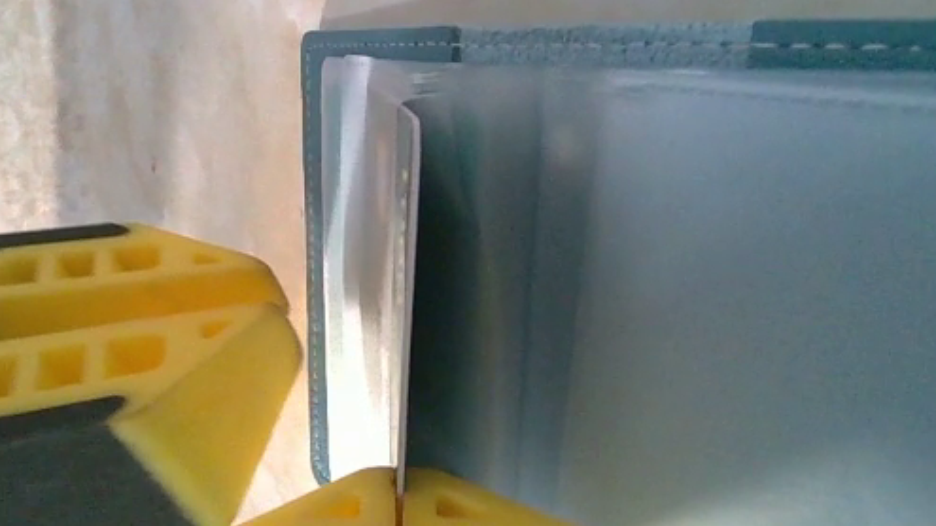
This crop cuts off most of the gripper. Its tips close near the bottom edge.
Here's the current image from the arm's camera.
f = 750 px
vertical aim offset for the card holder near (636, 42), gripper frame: Up 52 millimetres
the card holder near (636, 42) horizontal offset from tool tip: Right 31 millimetres
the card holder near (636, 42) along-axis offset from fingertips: 28 millimetres
